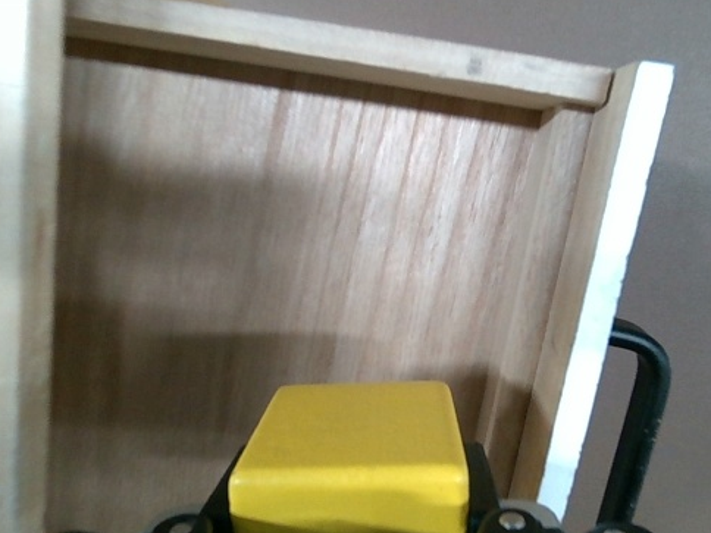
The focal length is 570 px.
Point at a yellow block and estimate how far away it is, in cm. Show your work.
Position in the image: (347, 485)
Opposite edges: (229, 497), (467, 497)
Size in the image = 467 - 229 = 238 px
Actual size ~ 4.9 cm
Depth = focal length * actual size / size in the image = 570 * 4.9 / 238 = 11.7 cm
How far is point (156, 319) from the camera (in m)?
0.199
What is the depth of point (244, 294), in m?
0.196
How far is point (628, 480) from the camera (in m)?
0.175
